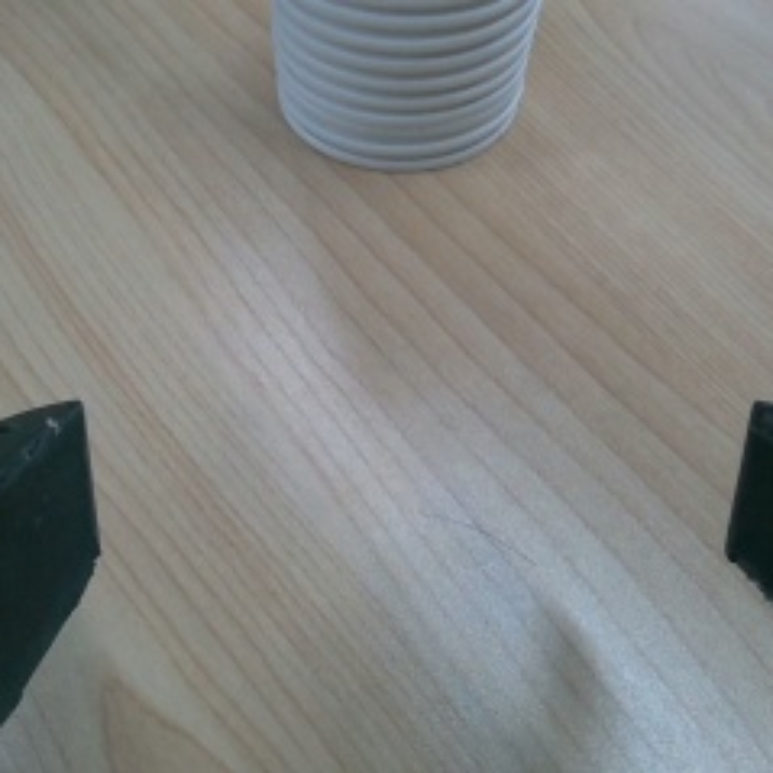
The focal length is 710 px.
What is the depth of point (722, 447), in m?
0.153
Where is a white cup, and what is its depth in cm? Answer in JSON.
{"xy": [399, 69], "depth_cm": 17.0}
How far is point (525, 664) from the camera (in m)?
0.130
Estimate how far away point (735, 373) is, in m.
0.162
